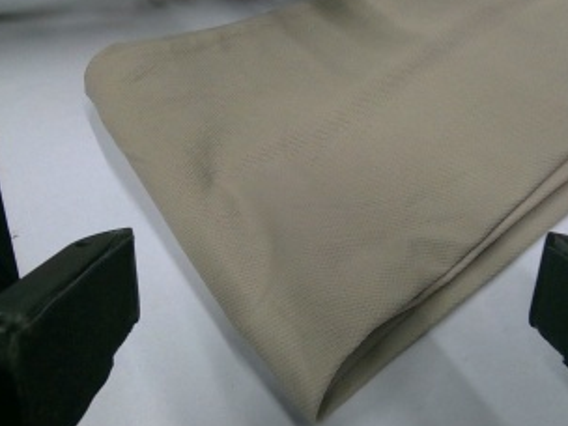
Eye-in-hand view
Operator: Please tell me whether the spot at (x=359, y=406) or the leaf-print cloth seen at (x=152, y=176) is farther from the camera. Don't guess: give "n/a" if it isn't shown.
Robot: n/a
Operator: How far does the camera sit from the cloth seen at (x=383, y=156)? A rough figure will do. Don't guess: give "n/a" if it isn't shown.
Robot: About 160 mm
